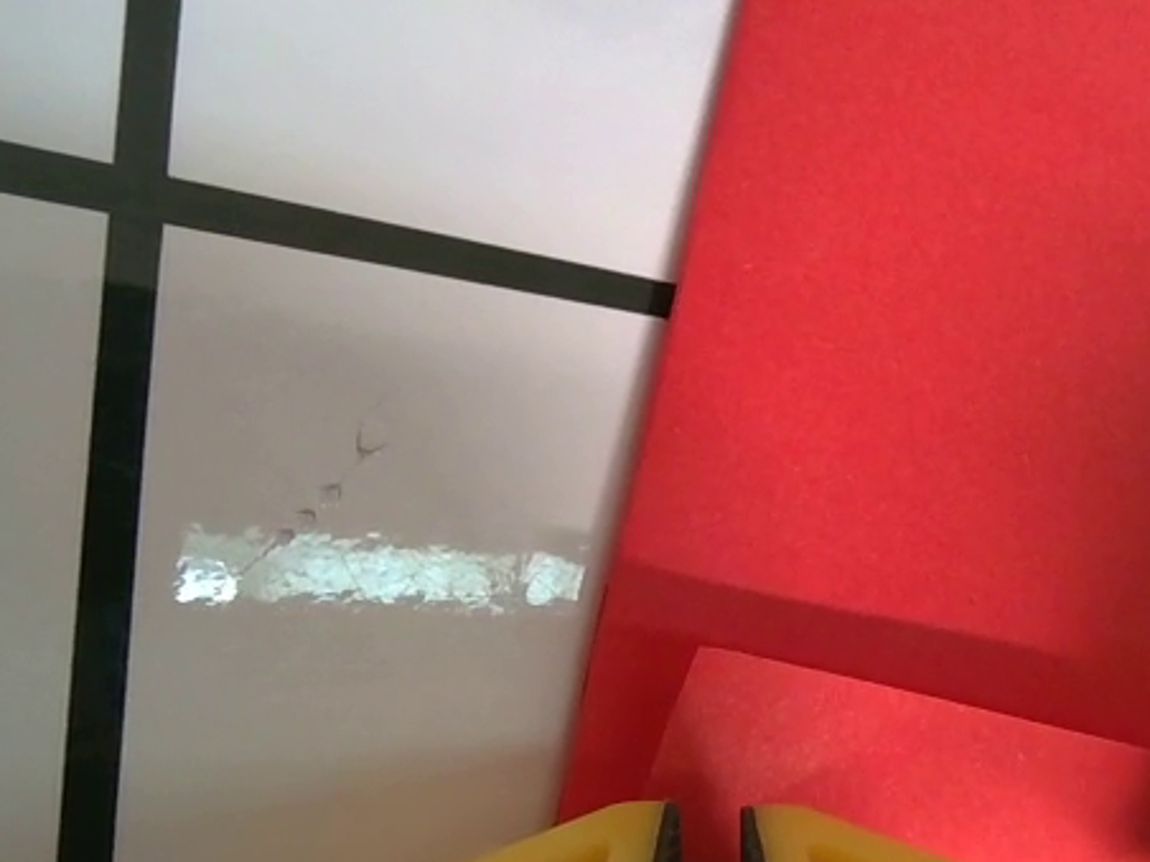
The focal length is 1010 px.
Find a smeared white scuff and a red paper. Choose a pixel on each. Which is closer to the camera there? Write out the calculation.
Smeared white scuff: pixel (253, 565), depth ≈ 8.6 cm
Red paper: pixel (960, 464), depth ≈ 13.5 cm
Compare the depths: 8.6 < 13.5
Closer to the camera: smeared white scuff
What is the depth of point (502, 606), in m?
0.10
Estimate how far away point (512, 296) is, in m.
0.10
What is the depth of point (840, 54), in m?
0.12
